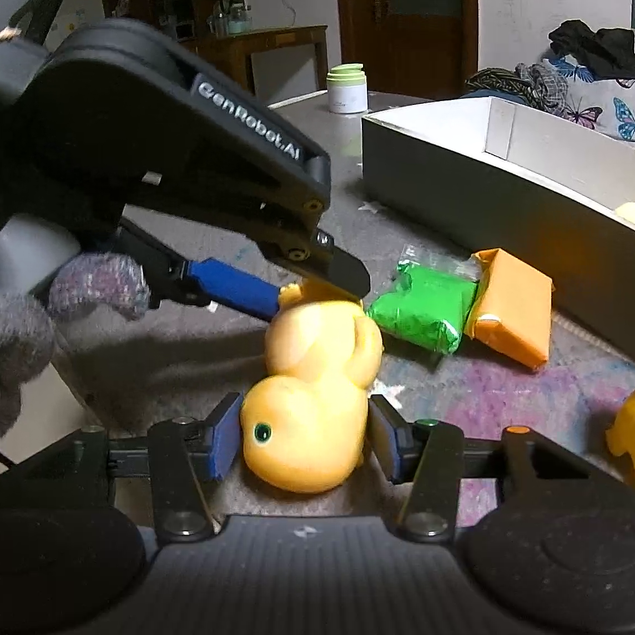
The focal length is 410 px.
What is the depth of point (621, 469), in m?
0.136
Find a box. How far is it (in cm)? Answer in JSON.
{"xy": [522, 180], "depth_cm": 20.6}
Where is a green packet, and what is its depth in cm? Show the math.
Location: (426, 308)
Opposite edges: (385, 293), (465, 321)
Size in the image = sqrt((465 - 385)^2 + (321 - 293)^2) = 85 px
Actual size ≈ 4.3 cm
Distance = focal length * actual size / size in the image = 410 * 4.3 / 85 = 20.7 cm
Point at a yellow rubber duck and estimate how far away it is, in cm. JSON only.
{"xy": [303, 418], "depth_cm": 12.2}
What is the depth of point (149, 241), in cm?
16.8
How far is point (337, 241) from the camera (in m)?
0.297
